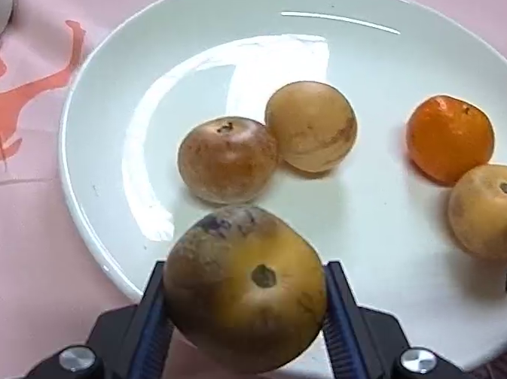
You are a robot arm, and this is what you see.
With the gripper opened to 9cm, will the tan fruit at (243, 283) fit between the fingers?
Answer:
Yep.
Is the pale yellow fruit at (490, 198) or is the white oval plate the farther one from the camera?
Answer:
The white oval plate.
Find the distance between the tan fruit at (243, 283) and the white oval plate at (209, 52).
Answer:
18.8cm.
